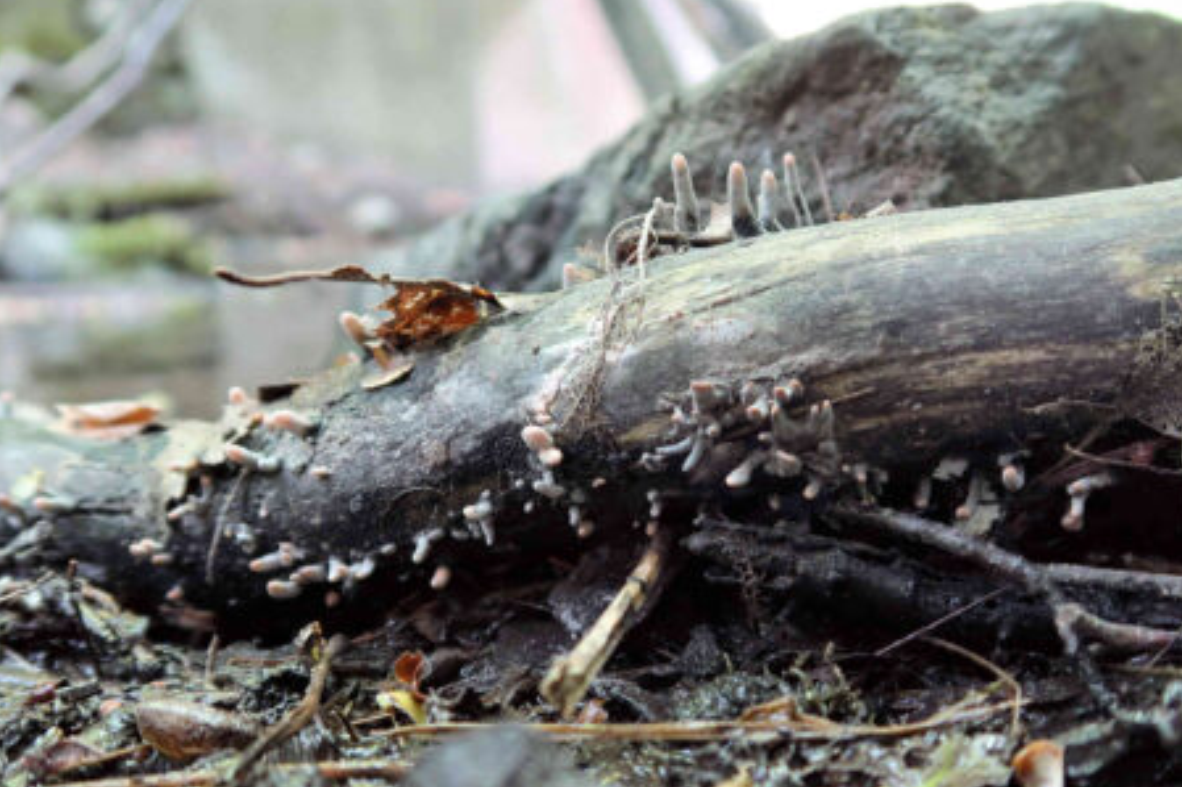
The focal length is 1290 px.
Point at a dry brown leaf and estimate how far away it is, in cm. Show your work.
Location: (404, 304)
Endpoints: (217, 272), (501, 306)
Apparent size = sqrt((501 - 217)^2 + (306 - 272)^2) = 286 px
Physical size: about 7.0 cm
Distance from the camera = focal length * physical size / apparent size = 1290 * 7.0 / 286 = 31.6 cm
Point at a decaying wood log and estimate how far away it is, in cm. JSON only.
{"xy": [848, 393], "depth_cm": 28.0}
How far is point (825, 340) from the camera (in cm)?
28.1
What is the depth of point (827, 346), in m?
0.28
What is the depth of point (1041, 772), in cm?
23.5
